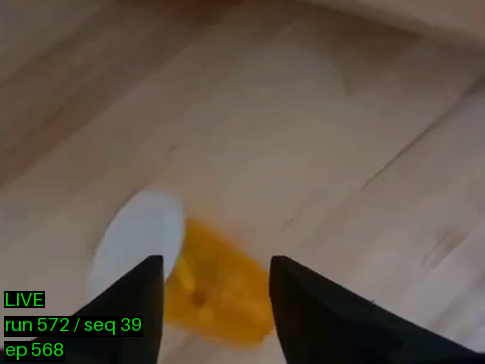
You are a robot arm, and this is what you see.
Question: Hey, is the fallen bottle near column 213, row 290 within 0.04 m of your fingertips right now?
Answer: No.

